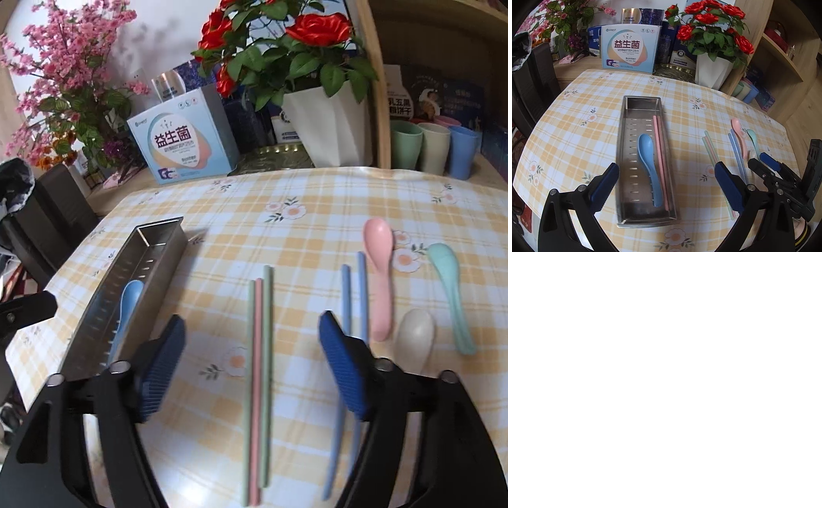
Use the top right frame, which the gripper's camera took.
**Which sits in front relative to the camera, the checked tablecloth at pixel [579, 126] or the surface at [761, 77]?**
The checked tablecloth at pixel [579, 126] sits closer.

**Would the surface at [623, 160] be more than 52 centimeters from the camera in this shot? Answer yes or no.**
no

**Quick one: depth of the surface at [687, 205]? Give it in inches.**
7.7 inches or so.

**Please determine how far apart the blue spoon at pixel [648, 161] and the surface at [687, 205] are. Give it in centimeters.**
About 12.0 centimeters, straight-line.

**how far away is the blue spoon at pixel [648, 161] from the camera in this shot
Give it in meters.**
0.225 meters, roughly.

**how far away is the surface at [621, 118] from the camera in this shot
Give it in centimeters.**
The surface at [621, 118] sits about 24.2 centimeters away.

